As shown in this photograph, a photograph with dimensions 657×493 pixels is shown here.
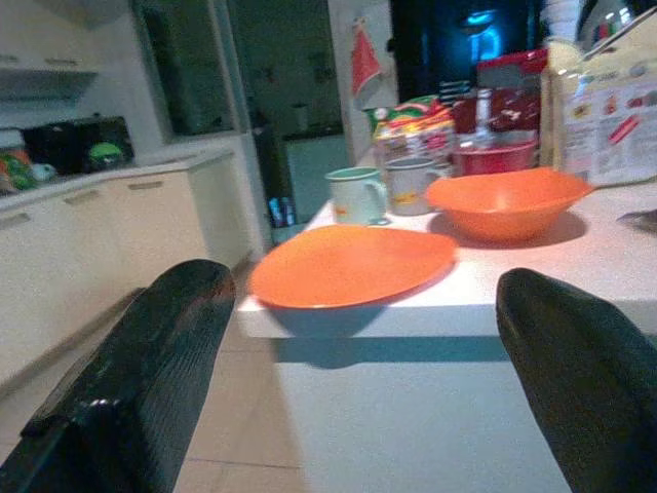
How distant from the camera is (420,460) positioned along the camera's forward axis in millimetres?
471

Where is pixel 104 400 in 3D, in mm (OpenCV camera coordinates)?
(-31, 21, 56)

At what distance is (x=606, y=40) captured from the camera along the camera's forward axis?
24.65 inches

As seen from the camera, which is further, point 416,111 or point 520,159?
point 416,111

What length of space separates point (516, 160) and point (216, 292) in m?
0.63

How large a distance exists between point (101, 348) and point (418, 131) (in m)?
0.73

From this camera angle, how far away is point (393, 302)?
39.1 cm

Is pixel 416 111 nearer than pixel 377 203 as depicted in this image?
No

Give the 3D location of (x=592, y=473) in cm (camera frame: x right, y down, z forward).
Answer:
(4.2, 3.7, 6.7)

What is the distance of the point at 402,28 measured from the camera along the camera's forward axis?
32.87 inches

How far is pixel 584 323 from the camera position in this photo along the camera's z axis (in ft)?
0.23

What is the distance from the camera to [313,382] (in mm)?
461

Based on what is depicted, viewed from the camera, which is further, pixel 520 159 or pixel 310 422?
pixel 520 159

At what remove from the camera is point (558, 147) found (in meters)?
0.63

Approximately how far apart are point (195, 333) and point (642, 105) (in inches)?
28.22

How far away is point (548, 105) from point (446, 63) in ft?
0.86

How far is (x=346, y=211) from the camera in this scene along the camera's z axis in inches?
24.71

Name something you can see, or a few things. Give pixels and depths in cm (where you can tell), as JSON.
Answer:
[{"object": "orange plate", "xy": [349, 265], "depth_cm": 47.1}, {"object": "counter", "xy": [489, 309]}]
